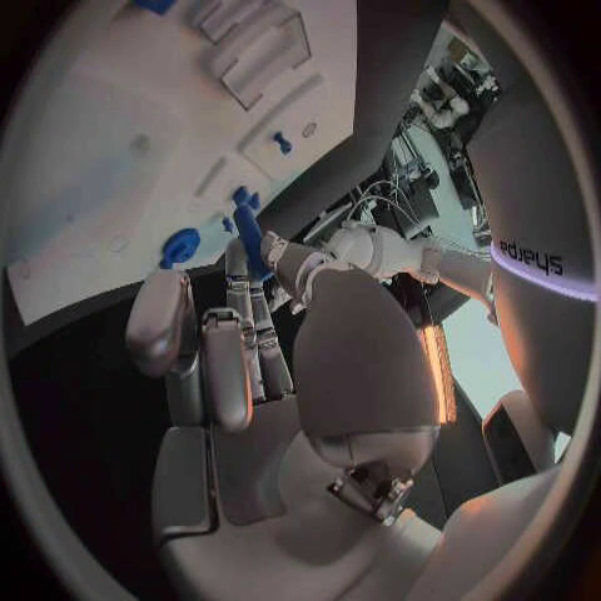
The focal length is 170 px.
[request] Depth to point (213,227), please. Roughly is fine. Tell me briefly.
[reply] 26 cm, roughly.
[request] Give the depth of point (313,129) relative to the camera. Roughly is fine. Tell me briefly.
[reply] It's about 19 cm away.
[request] Distance of point (254,188) from camera < 10 cm?
[reply] no
[request] From this vantage point, how far off is point (200,197)? Roughly is fine. Tell me briefly.
[reply] Its depth is about 18 cm.
